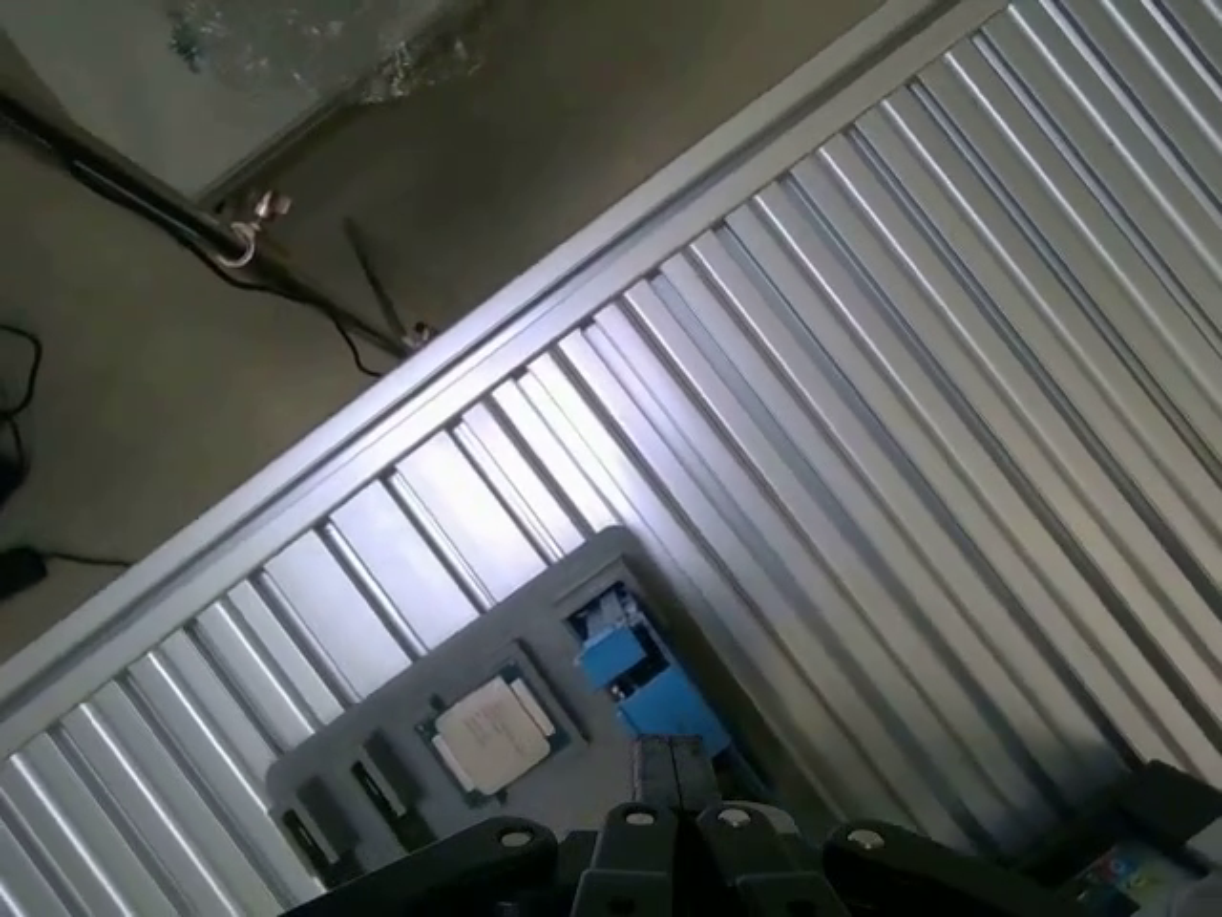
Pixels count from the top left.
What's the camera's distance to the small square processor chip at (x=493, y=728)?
I'd say 33.0 cm.
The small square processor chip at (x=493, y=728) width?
About 4.9 cm across.
